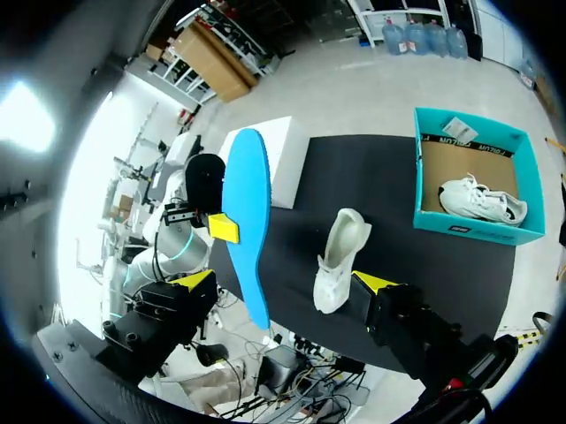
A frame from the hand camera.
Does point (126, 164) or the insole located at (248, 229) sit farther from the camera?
point (126, 164)
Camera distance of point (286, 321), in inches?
Roughly 21.4 inches.
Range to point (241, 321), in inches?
Roughly 60.9 inches.
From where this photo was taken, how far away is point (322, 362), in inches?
Looks like 36.2 inches.
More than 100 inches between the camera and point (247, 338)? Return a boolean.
False
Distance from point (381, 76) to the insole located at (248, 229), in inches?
It comes to 88.0 inches.
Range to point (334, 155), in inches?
Close to 24.8 inches.
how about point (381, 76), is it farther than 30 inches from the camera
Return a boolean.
True
